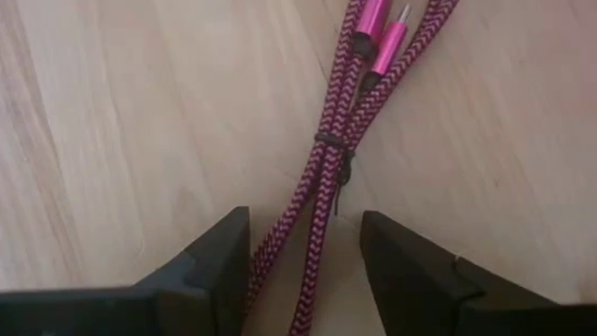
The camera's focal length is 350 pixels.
How far is pixel (0, 26) from where the picture was taken? 110 millimetres
Please tell me the depth of pixel (425, 250) as seen from the camera. 80 millimetres
What is the depth value of pixel (427, 126)? 106 millimetres
Distance of pixel (250, 282) from the lens? 96 millimetres
the depth at pixel (575, 272)? 101 millimetres
